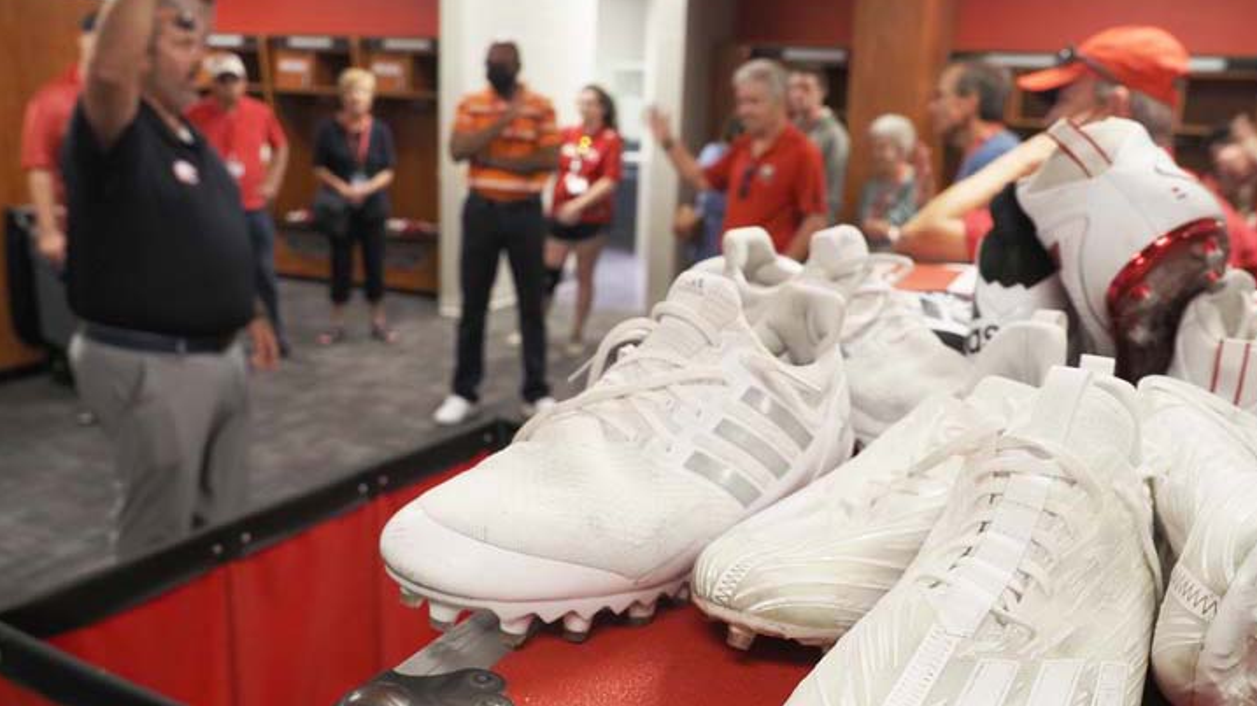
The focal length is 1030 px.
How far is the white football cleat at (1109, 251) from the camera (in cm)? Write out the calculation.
Opposite edges: (1053, 127), (1165, 371)
Real size: about 25.3 cm
Apparent size = sqrt((1165 - 1053)^2 + (371 - 127)^2) = 268 px
Distance from the camera = focal length * real size / apparent size = 1030 * 25.3 / 268 = 97.2 cm
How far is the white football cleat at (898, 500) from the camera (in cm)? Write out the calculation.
Opposite edges: (690, 599), (1066, 320)
Real size: about 31.8 cm
Apparent size = sqrt((1066 - 690)^2 + (599 - 320)^2) = 468 px
Distance from the camera = focal length * real size / apparent size = 1030 * 31.8 / 468 = 70.0 cm
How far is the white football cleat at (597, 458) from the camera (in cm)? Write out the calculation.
Opposite edges: (433, 622), (838, 295)
Real size: about 38.5 cm
Apparent size = sqrt((838 - 433)^2 + (622 - 295)^2) = 521 px
Distance from the camera = focal length * real size / apparent size = 1030 * 38.5 / 521 = 76.1 cm
